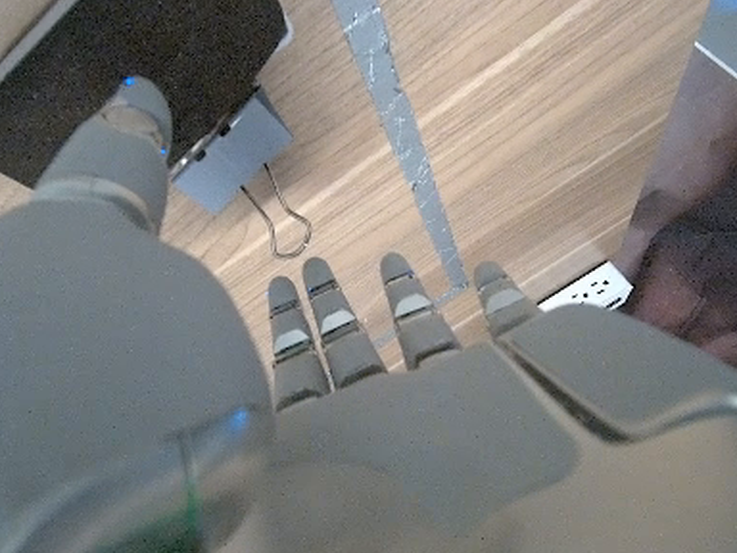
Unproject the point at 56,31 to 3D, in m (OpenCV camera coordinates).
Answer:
(-0.095, -0.068, 0.123)

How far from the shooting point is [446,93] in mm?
255

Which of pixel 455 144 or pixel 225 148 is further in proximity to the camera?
pixel 455 144

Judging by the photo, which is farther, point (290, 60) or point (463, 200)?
point (463, 200)

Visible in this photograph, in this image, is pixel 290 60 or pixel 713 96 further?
pixel 713 96

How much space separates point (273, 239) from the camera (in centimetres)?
27.2

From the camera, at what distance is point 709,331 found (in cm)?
63.8

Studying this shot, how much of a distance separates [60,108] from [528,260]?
0.468m

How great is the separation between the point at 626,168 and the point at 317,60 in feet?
1.193

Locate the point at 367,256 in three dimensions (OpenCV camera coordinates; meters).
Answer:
(-0.002, -0.015, 0.345)

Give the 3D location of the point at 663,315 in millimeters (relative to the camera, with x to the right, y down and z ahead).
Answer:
(428, 54, 666)

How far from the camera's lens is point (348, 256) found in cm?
33.2

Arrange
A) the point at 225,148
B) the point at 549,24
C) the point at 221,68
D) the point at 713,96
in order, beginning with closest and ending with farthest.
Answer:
the point at 221,68
the point at 225,148
the point at 549,24
the point at 713,96

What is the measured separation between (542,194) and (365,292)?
0.590 ft

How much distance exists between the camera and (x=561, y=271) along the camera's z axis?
22.90 inches

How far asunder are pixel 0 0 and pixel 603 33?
1.021ft

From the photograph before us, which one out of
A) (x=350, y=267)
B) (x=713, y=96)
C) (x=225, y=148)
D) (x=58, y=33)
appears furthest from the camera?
(x=713, y=96)

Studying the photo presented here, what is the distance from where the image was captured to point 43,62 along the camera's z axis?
0.411 feet

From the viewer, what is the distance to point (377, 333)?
1.522ft

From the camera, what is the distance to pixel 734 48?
5.065ft

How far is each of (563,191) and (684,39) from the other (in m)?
0.129

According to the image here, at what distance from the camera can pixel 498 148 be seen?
1.046ft

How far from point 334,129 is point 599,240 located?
17.69 inches
